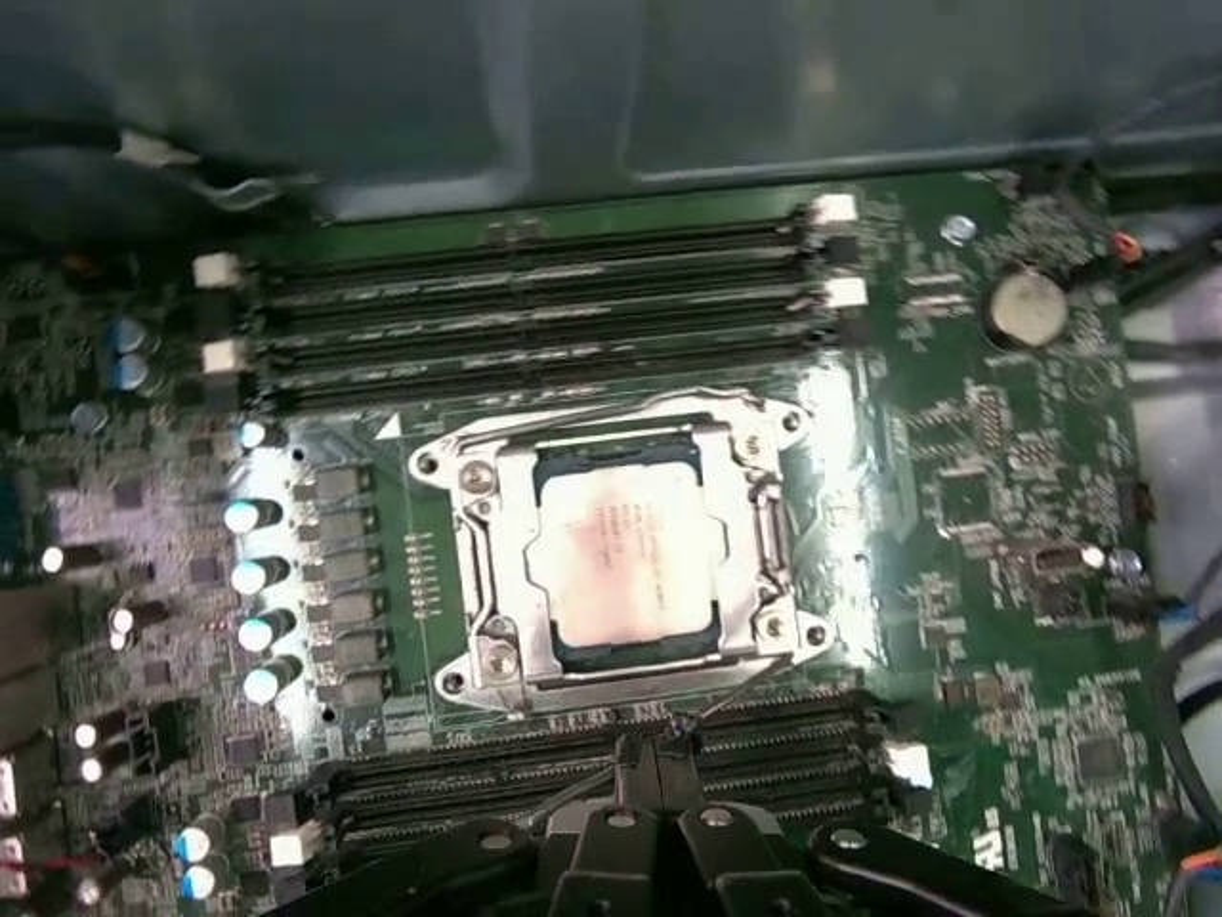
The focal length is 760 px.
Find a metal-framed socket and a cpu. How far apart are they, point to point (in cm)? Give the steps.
Metal-framed socket: at (464, 501), depth ≈ 19.0 cm
Cpu: at (623, 554), depth ≈ 19.0 cm
Difference across the image ≈ 4.2 cm
Depth difference = 19.0 - 19.0 = 0.0 cm
Distance = √(difference across the image² + depth difference²) = √(4.2² + 0.0²) = 4.2 cm
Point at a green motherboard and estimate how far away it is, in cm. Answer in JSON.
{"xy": [974, 497], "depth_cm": 20.5}
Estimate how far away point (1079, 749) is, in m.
0.205
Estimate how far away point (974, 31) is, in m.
0.141
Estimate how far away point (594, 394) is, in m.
0.196
